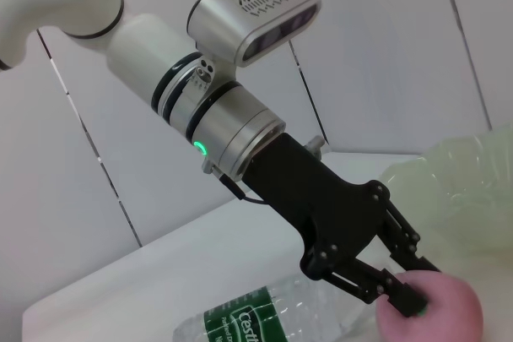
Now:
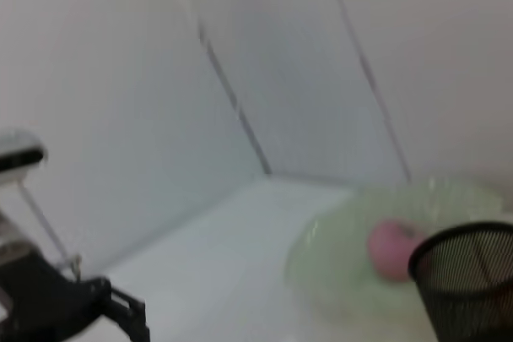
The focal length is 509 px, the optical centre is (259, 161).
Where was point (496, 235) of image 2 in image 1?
out of view
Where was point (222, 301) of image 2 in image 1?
[289, 248]
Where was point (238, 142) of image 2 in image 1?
[302, 114]
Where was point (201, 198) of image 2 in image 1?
hidden
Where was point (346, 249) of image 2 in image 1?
[427, 195]
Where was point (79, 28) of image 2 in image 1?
out of view
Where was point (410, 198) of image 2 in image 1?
[500, 145]
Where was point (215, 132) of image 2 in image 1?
[280, 101]
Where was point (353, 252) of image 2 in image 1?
[435, 198]
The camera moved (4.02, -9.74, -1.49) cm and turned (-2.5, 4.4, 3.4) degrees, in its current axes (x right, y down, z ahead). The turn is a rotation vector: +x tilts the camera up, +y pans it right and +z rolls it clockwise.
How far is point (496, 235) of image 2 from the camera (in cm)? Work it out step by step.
Same point in image 1: out of view, so can't triangulate
Depth by eye: about 36.5 cm
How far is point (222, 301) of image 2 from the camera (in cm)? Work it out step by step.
Same point in image 1: (289, 248)
Lens distortion: small
Without the rotation = (289, 248) rotated by (2.5, -4.4, -3.4) degrees = (254, 224)
Disparity in y = 224 - 301 = -77 px
Pixels from centre = 224 - 161 = 63 px
Depth = (focal length * move down - pixels from centre * move ahead) / disparity = (509 * (-9.74) - 63 * (-1.49)) / (-77) = (-4957.66 - (-93.87)) / (-77) = -4863.79 / (-77) = 63.2 cm
